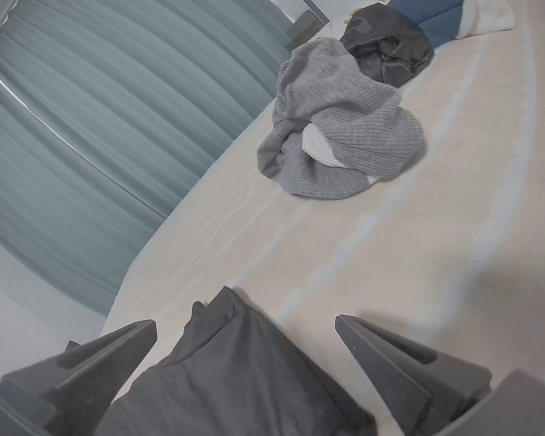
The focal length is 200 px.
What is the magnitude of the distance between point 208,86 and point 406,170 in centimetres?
135.0

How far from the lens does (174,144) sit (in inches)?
46.55

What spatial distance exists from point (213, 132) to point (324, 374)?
1.385 m

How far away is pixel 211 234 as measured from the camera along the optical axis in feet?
1.169

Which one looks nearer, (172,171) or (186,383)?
(186,383)

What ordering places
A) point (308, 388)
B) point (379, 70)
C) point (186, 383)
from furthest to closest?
point (379, 70)
point (186, 383)
point (308, 388)

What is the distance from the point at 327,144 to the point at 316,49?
0.114 metres

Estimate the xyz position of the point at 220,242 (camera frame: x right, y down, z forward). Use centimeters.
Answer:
(-8.3, 4.0, 30.4)

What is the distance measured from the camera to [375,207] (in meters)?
0.150

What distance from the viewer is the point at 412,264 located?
10.5 centimetres

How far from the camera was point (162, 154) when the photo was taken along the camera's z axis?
118.5 centimetres

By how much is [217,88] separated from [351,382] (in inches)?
56.90

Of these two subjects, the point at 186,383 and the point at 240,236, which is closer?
the point at 186,383

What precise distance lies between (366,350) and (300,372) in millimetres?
53

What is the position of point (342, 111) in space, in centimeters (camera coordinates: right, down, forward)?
(6.5, -9.3, 16.1)

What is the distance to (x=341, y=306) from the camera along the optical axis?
120mm

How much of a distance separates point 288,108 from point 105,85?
1.473m

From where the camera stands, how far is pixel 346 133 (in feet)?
0.498

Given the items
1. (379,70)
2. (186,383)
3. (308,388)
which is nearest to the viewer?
(308,388)

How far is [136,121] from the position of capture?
3.400 feet

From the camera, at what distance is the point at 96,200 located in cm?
114.4

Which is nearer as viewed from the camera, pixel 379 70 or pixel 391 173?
pixel 391 173

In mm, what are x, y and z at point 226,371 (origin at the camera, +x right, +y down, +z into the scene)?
(-30, 113, 117)
